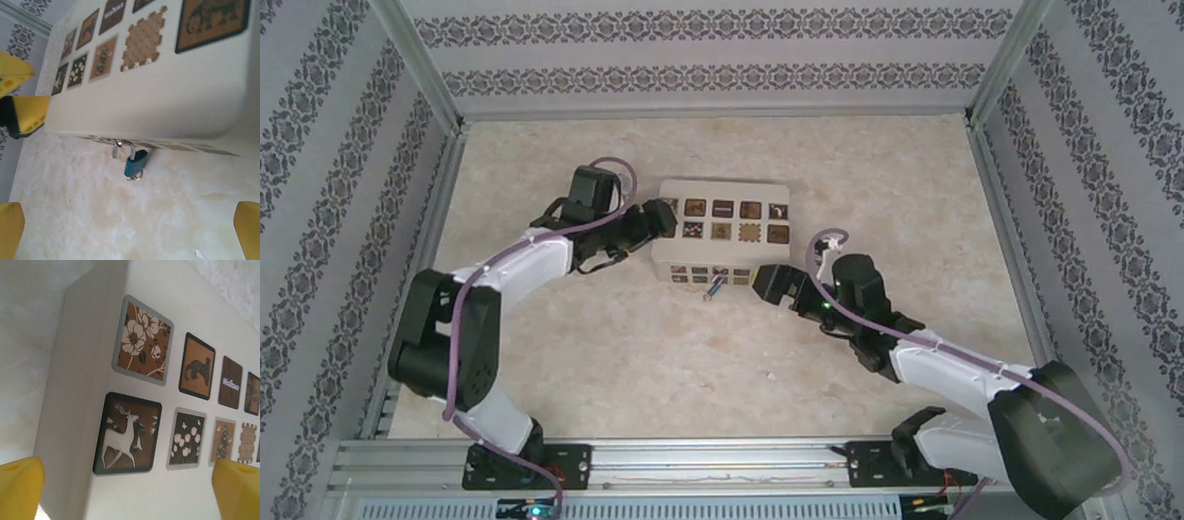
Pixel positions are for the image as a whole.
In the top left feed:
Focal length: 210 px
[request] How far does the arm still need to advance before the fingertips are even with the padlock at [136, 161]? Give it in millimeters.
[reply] 112 millimeters
